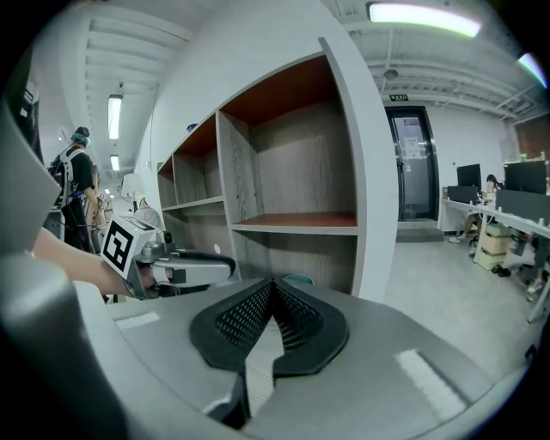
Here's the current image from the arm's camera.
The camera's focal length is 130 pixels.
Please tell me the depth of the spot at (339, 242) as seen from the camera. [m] About 0.292 m.
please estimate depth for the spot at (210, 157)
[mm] About 473 mm.
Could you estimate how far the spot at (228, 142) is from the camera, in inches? About 10.5 in.
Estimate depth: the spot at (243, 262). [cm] About 31.0 cm.
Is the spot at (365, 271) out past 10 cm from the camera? Yes.
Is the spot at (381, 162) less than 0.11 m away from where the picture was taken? No.
